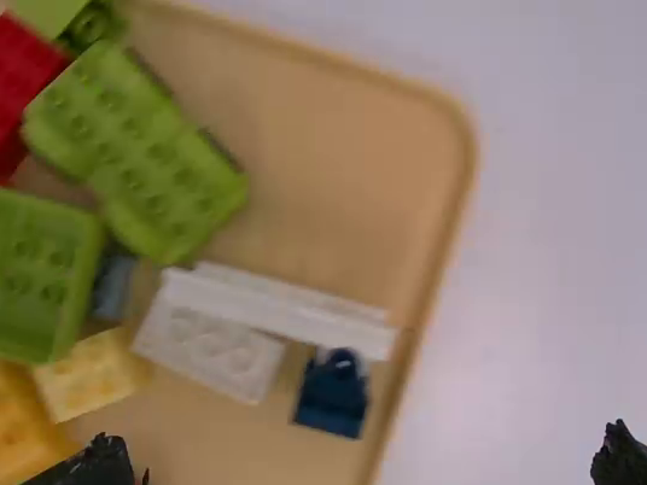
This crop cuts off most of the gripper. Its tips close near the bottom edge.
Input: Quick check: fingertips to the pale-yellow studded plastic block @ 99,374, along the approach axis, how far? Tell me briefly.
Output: Something like 4.1 inches.
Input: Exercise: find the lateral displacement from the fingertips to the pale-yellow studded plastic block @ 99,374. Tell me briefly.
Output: Should be 4.6 inches to the left.
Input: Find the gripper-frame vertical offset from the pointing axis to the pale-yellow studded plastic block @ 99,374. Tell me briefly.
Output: It's 2.1 inches down in the gripper's frame.
